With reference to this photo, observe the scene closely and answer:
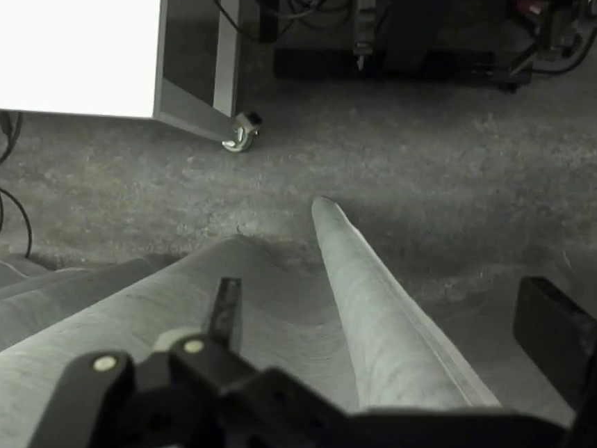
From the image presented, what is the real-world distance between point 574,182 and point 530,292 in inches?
51.75

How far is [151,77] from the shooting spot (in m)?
0.61

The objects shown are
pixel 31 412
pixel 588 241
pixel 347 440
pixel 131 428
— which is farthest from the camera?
pixel 588 241

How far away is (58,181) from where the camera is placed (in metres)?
1.47

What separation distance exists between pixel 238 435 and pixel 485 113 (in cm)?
134.7

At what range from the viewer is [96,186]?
1.45 meters

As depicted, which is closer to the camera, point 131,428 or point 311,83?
point 131,428

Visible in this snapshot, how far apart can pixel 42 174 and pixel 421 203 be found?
108.8 cm

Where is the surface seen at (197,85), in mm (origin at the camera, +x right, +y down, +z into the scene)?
(-275, -375, 1370)

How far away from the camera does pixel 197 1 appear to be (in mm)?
1354

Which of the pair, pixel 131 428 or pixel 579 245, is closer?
pixel 131 428

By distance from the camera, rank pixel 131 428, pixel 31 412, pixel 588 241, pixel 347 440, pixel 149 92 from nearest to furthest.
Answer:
pixel 347 440 → pixel 131 428 → pixel 31 412 → pixel 149 92 → pixel 588 241

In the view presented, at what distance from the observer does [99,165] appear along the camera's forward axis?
144.5 cm

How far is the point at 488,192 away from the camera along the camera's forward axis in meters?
1.33

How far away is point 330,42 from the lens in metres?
1.32

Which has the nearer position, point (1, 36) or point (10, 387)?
point (10, 387)

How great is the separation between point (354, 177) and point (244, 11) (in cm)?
51.3

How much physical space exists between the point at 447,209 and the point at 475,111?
0.26m

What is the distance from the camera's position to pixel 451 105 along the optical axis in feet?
4.32

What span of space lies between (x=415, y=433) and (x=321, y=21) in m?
1.34

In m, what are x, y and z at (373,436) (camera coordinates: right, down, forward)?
(0.012, 0.033, 0.080)

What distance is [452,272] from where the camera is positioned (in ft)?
4.43

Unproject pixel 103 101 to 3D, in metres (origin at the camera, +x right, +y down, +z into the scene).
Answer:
(-0.241, -0.151, 0.623)
